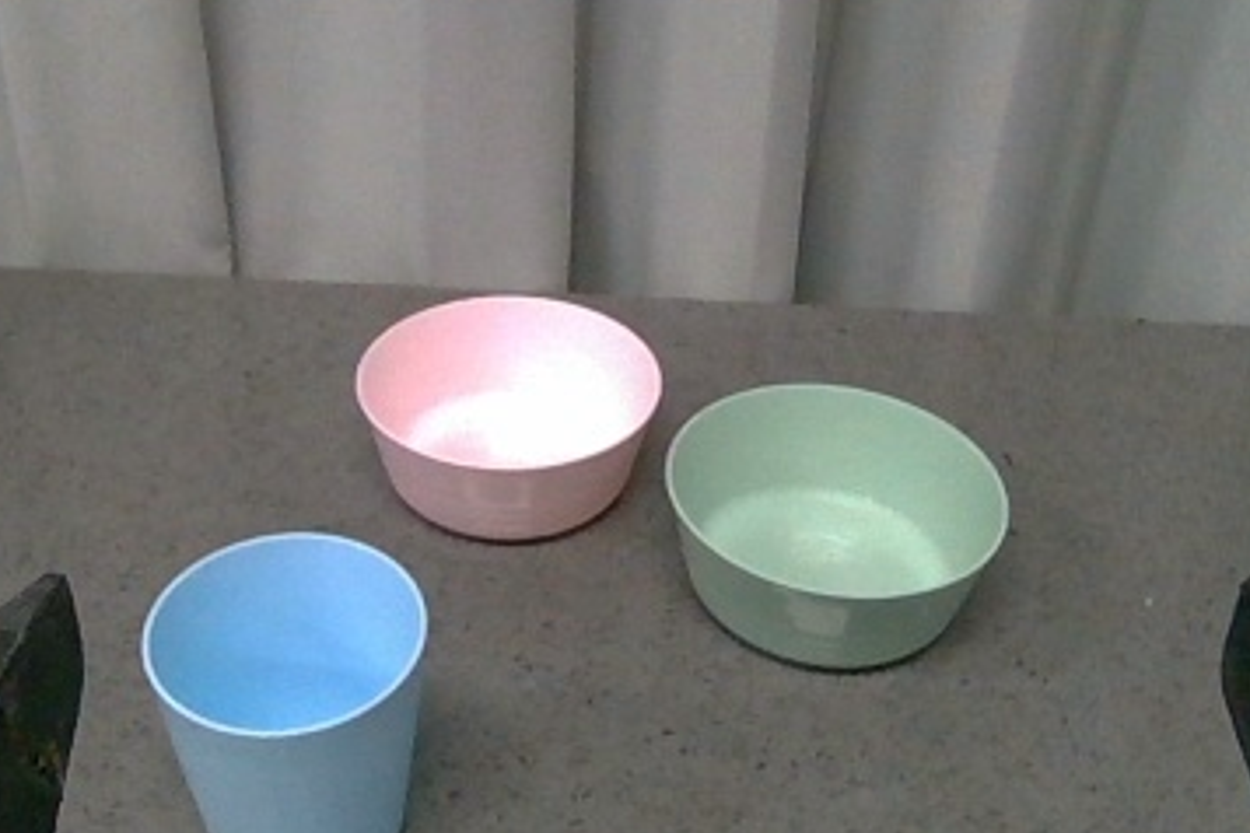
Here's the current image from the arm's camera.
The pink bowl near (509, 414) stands 4.6 cm high.
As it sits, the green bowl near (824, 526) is 4.5 cm tall.
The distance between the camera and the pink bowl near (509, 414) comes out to 60.0 cm.
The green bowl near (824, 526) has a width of 11.5 cm.
